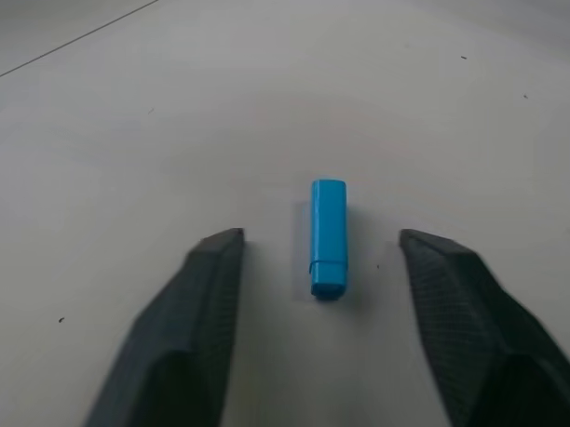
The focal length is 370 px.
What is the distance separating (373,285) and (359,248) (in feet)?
0.04

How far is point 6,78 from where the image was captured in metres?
0.14

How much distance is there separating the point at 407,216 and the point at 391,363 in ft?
0.13

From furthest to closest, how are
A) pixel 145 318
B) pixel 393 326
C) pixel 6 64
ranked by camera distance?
pixel 6 64 > pixel 393 326 > pixel 145 318

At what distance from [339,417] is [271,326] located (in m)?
0.02

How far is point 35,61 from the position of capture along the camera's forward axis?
0.14 m

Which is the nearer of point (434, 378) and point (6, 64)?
point (434, 378)

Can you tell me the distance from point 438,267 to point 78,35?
165 mm

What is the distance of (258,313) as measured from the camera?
0.295ft

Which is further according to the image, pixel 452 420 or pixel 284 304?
pixel 284 304

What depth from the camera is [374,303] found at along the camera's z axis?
0.298 ft

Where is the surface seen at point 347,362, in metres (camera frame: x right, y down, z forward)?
(0.014, 0.034, 0.083)

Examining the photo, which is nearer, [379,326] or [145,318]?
[145,318]

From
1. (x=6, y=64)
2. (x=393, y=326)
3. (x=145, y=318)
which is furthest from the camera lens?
(x=6, y=64)

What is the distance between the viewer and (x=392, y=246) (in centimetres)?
9.9

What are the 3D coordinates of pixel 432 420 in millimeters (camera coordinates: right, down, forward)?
(30, 42, 72)

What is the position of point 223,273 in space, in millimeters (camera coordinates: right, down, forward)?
(-14, 13, 82)

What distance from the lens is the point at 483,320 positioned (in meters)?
0.07

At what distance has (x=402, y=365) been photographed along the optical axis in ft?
0.27

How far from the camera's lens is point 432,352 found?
0.260ft

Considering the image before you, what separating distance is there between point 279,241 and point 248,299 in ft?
0.06

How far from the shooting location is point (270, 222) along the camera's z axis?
0.10 m
